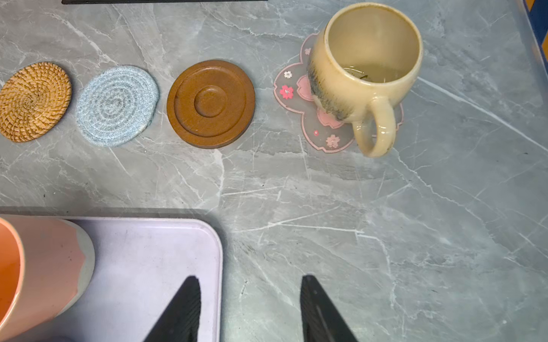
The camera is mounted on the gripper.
Q: What's the distance from my viewpoint to the surface at (x=155, y=273)?
A: 26.7 cm
Q: Distance of the surface at (x=307, y=197) from the lens?
A: 29.0 cm
Q: What's the distance from my viewpoint to the surface at (x=97, y=82)?
A: 30.7 cm
Q: At what distance from the camera does the surface at (x=247, y=257) appear?
A: 27.6 cm
Q: Please report the distance between the lens and the surface at (x=503, y=263).
A: 28.3 cm
